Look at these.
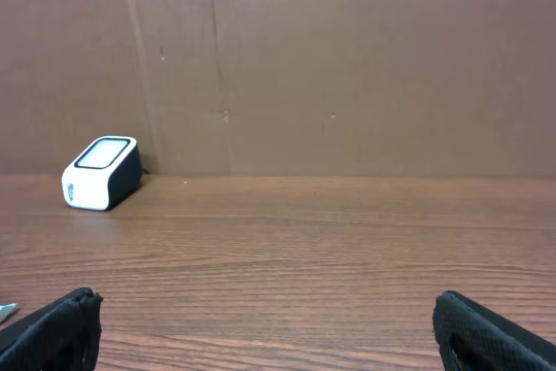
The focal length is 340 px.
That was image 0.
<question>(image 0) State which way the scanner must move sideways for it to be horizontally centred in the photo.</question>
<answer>right</answer>
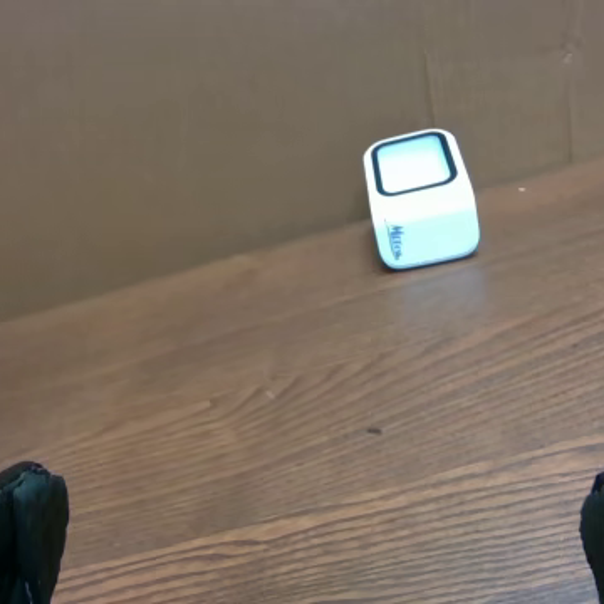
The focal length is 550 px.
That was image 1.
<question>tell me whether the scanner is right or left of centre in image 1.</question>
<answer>right</answer>
